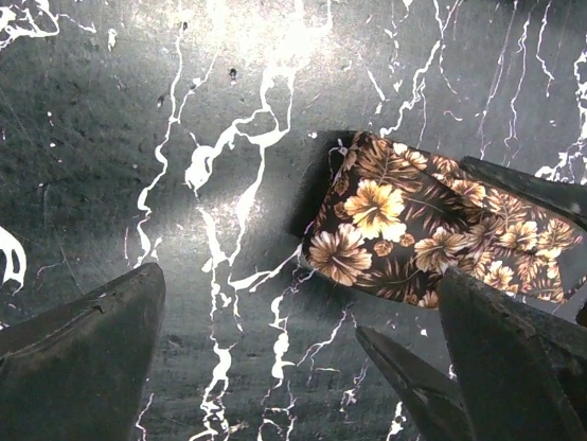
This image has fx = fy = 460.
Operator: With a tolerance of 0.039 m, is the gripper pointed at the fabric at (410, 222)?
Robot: No.
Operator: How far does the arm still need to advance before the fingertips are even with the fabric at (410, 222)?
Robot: 0.048 m.
